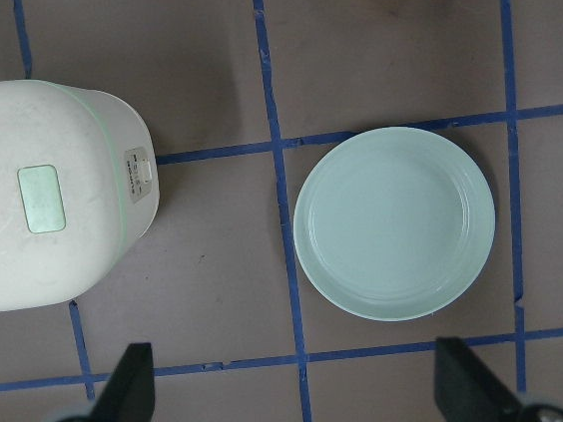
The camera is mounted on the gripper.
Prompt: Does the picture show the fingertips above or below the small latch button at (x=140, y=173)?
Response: Below.

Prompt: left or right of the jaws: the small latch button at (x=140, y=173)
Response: Left.

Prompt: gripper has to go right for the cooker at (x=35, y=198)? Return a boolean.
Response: False

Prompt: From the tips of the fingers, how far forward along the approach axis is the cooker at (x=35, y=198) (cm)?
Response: About 15.3 cm.

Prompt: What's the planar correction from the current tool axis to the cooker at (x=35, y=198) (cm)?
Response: Left 16.1 cm and up 3.4 cm.

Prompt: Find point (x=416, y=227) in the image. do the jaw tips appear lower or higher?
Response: Lower.

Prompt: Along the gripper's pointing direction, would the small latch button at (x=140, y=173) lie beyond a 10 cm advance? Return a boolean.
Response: True

